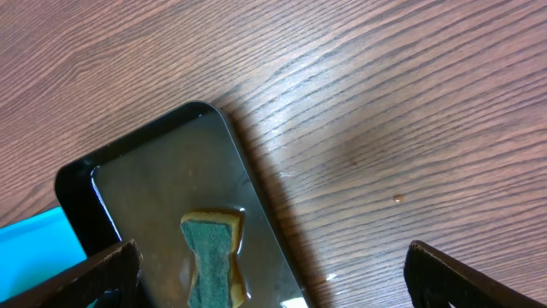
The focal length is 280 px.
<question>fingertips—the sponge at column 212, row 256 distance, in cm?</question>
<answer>Something like 17.8 cm.</answer>
